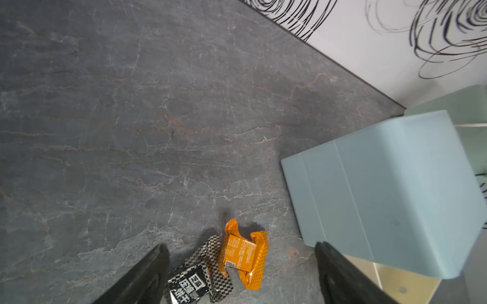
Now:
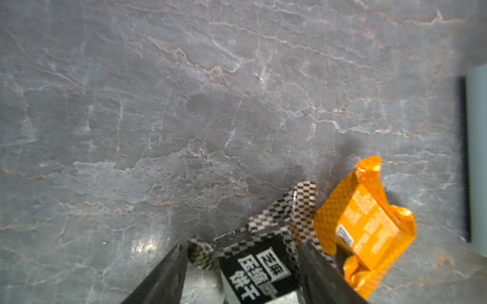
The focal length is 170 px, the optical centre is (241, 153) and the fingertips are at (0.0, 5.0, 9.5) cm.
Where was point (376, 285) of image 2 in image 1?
[260, 278]
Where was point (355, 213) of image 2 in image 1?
[231, 250]
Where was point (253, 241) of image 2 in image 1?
[186, 271]
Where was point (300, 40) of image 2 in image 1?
[202, 161]
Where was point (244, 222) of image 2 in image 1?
[182, 262]
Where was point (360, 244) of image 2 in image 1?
[239, 263]
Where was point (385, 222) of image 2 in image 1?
[248, 245]
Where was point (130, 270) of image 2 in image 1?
out of view
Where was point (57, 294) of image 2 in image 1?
out of view
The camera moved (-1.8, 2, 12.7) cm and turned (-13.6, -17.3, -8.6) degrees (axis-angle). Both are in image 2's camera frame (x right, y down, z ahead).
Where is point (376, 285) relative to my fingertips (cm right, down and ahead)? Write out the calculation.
Same point in image 1: (260, 278)
Lens distortion: small
Without the rotation = (260, 278) rotated by (13.6, 17.3, 8.6) degrees = (294, 234)
Shift in x = 294 − 376 = -82 px
Pixels from centre = 294 − 241 = 53 px
Depth = (focal length × move right − pixels from centre × move ahead) ÷ shift = (170 × (-1.8) − 53 × 12.7) ÷ (-82) = (-306 − 673.1) ÷ (-82) = -979.1 ÷ (-82) = 11.9 cm
Right of the camera ≈ 9.4 cm
Down from the camera ≈ 8.6 cm
From the fingertips = (right, down, depth) − fingertips = (9.4, 8.6, 11.9) − (0.0, 5.0, 9.5) = (9.4, 3.6, 2.4) cm
Is that point where the fingertips would close? no
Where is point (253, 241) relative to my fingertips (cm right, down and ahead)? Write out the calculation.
Same point in image 1: (186, 271)
Lens distortion: small, but non-square pixels can throw off triangulation
Estimated depth ≈ 9.0 cm
Right of the camera ≈ 0.6 cm
Down from the camera ≈ 4.4 cm
From the fingertips = (right, down, depth) − fingertips = (0.6, 4.4, 9.0) − (0.0, 5.0, 9.5) = (0.6, -0.6, -0.5) cm
Is that point where the fingertips would close? yes
